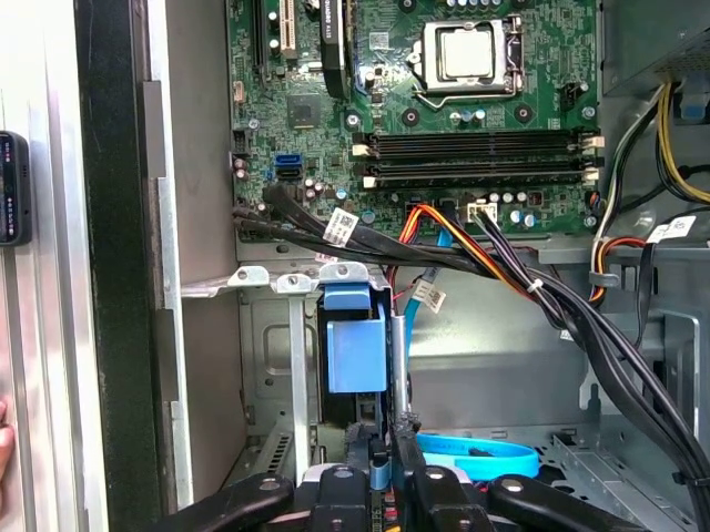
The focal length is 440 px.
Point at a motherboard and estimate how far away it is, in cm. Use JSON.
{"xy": [383, 108], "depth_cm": 29.2}
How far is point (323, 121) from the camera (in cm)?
29.2
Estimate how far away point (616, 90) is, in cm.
29.1
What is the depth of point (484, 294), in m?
0.32
